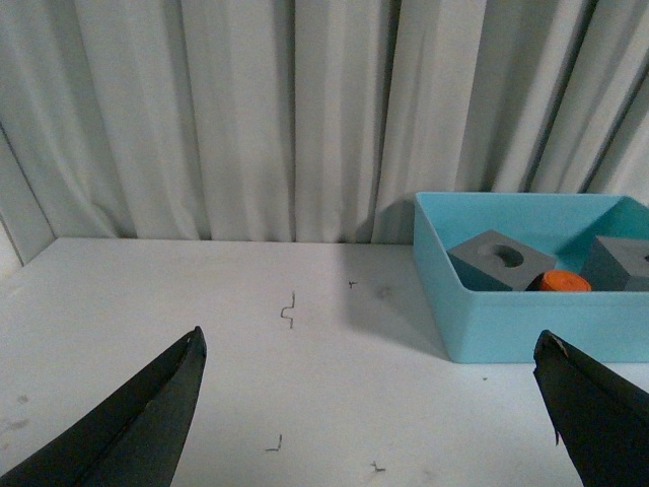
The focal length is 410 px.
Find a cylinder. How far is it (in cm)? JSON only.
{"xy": [565, 283], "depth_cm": 42.7}
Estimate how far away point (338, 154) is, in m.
0.56
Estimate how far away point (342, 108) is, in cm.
52.1
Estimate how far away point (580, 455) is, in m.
0.08
